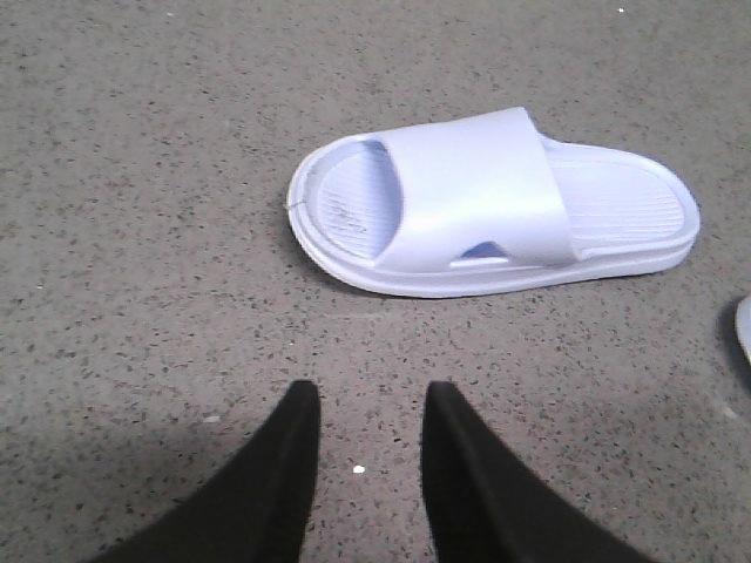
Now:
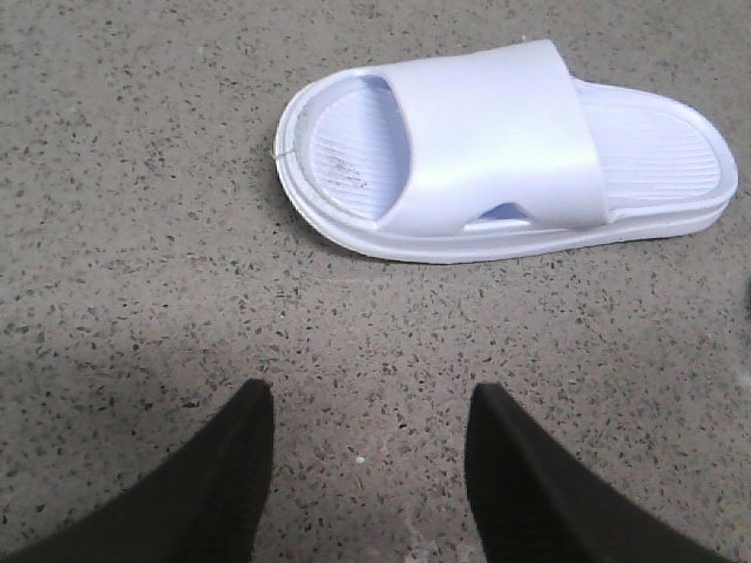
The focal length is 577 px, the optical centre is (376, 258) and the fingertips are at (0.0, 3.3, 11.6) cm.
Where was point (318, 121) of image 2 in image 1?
[324, 178]
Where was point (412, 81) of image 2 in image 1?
[404, 143]
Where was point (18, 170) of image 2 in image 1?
[72, 223]
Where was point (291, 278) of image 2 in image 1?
[300, 311]
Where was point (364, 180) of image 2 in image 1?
[364, 226]
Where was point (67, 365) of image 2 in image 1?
[107, 384]
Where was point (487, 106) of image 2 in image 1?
[468, 162]
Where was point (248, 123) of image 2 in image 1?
[265, 182]
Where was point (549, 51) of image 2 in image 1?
[522, 116]
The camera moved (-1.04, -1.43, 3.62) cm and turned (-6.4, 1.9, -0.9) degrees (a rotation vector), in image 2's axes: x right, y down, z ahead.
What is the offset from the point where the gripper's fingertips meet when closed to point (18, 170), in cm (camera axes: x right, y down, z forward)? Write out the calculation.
In image 1: (72, 223)
Lens distortion: small
Corrected for the turn = (72, 223) rotated by (6.4, -1.9, 0.9) degrees = (44, 151)
Shift in x = 44 - 18 = 26 px
Pixels from centre = 44 - 376 = -332 px
Depth = (focal length * move right - pixels from centre * move ahead) / shift = (577 * (-1.04) - (-332) * 3.62) / 26 = (-600.08 - (-1201.84)) / 26 = 601.76 / 26 = 23.1 cm
Right of the camera = (x - centre x) * depth / focal length = (18 - 376) * 23.1 / 577 = -14.3 cm
Down from the camera = (y - centre y) * depth / focal length = (170 - 258) * 23.1 / 577 = -3.5 cm
From the fingertips = (right, down, depth) - fingertips = (-14.3, -3.5, 23.1) - (0.0, 3.3, 11.6) = (-14.3, -6.8, 11.5) cm
Between the fingers? no
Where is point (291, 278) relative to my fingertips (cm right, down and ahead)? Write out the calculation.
In image 1: (300, 311)
Lens distortion: small
Corrected for the turn = (300, 311) rotated by (6.4, -1.9, 0.9) degrees = (280, 245)
Shift in y = 245 - 278 = -33 px
Pixels from centre = 245 - 258 = -13 px
Depth = (focal length * move down - pixels from centre * move ahead) / shift = (577 * (-1.43) - (-13) * 3.62) / (-33) = (-825.11 - (-47.06)) / (-33) = -778.05 / (-33) = 23.6 cm
Right of the camera = (x - centre x) * depth / focal length = (291 - 376) * 23.6 / 577 = -3.5 cm
Down from the camera = (y - centre y) * depth / focal length = (278 - 258) * 23.6 / 577 = 0.8 cm
From the fingertips = (right, down, depth) - fingertips = (-3.5, 0.8, 23.6) - (0.0, 3.3, 11.6) = (-3.5, -2.5, 12.0) cm
Between the fingers? no
